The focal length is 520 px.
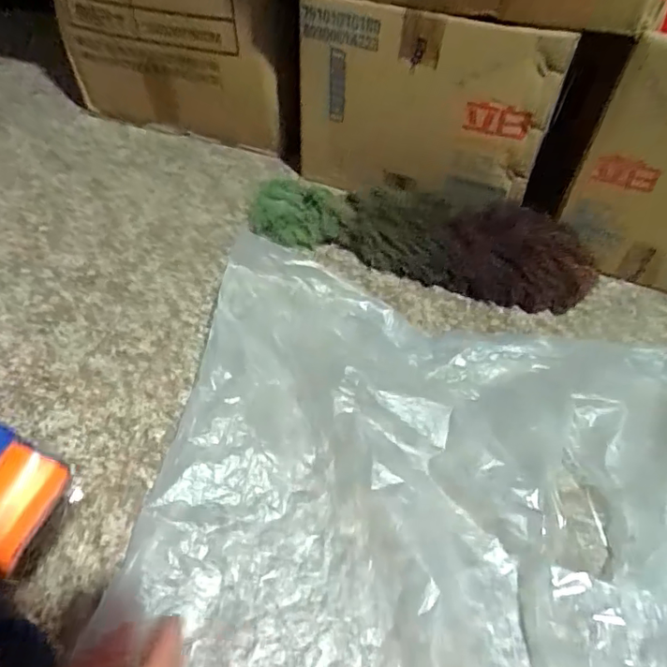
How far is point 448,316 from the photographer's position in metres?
0.594

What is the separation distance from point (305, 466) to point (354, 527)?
0.209 feet

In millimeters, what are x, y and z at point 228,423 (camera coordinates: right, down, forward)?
(-89, 76, 442)

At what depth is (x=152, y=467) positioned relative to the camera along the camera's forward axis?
1.501ft

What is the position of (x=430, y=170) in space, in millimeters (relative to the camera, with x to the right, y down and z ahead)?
(124, -208, 671)

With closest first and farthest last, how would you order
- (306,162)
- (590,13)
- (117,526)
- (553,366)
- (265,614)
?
(265,614) < (117,526) < (553,366) < (590,13) < (306,162)

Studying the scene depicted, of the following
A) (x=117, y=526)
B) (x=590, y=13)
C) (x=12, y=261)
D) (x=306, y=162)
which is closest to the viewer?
(x=117, y=526)

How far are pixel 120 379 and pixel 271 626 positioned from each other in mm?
274

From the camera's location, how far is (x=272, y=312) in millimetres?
512

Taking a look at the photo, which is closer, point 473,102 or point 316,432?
point 316,432

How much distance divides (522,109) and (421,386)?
32.9 centimetres

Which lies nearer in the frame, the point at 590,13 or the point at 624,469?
the point at 624,469

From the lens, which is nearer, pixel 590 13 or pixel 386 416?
pixel 386 416

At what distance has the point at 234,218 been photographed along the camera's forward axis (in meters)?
0.704

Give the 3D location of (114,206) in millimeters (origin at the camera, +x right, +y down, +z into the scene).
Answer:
(-297, -172, 712)

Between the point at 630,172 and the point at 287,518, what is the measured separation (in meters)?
0.489

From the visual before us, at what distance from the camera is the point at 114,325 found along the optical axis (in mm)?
566

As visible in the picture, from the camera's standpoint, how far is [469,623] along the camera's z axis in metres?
0.377

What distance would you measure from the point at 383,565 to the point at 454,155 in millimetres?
477

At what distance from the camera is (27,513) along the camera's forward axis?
287mm

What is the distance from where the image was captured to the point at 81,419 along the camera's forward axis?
19.11 inches

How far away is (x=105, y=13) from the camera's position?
725 mm

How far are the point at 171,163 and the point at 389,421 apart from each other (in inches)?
21.81
